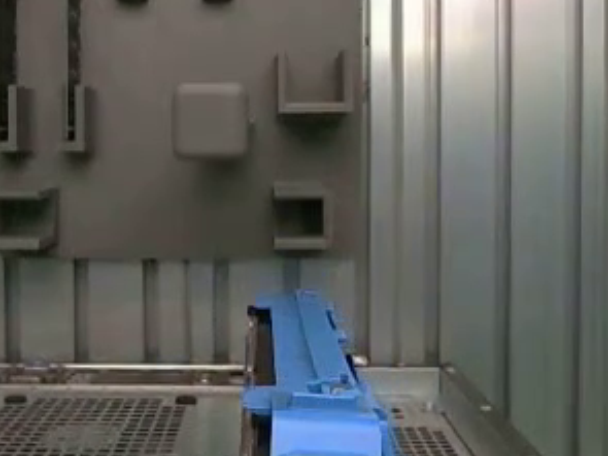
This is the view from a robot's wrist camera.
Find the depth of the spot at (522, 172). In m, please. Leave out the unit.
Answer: 0.466
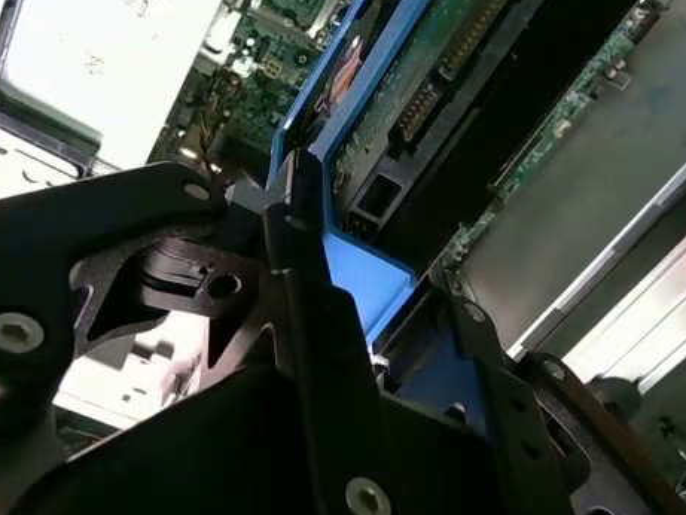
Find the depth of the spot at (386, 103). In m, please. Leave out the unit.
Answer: 0.141
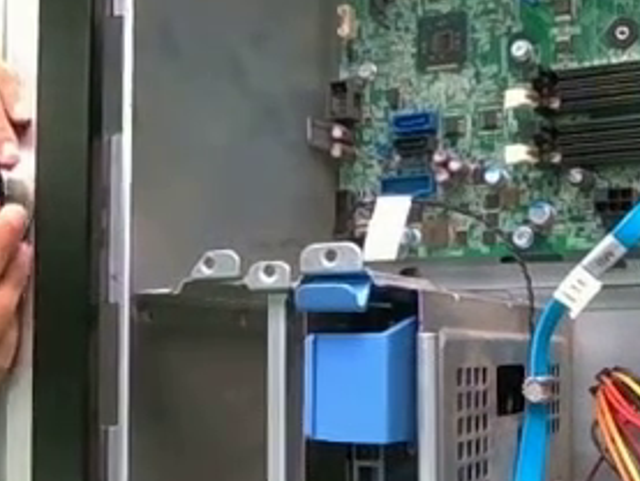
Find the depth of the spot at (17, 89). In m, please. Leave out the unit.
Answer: 0.509
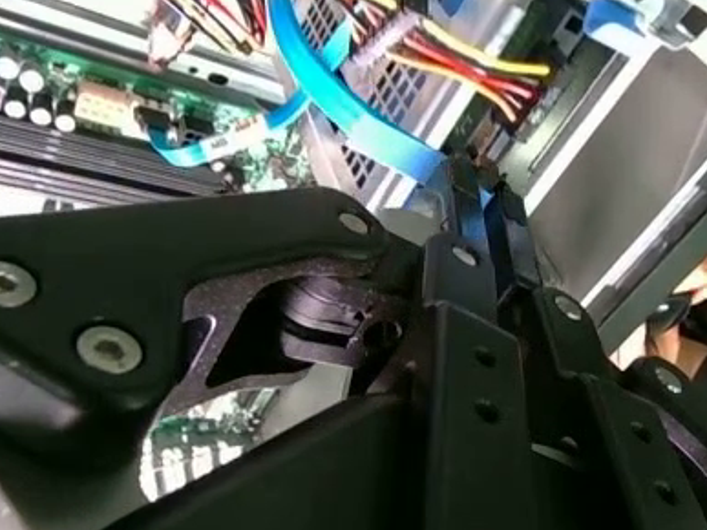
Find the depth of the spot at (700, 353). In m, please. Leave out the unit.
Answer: 0.805
